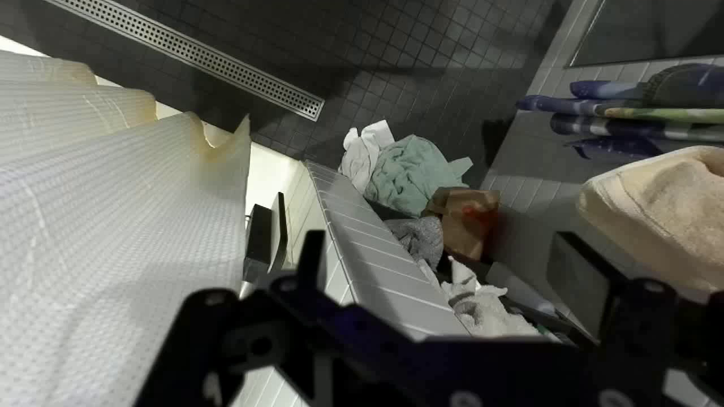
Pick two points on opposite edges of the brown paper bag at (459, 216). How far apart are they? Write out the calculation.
Real size ≈ 20.7 cm
Edges: (426, 206), (492, 227)
Size in the image = √((492 − 426)² + (227 − 206)²) = 69 px
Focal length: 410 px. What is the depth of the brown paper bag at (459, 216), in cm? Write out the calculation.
Distance from the camera = focal length × real size / size in the image = 410 × 20.7 / 69 = 123.0 cm
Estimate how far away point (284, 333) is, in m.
0.113
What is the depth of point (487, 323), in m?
0.594
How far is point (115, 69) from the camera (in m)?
1.158
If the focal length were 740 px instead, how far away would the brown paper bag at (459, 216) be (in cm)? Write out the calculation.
Distance from the camera = focal length × real size / size in the image = 740 × 20.7 / 69 = 222.0 cm
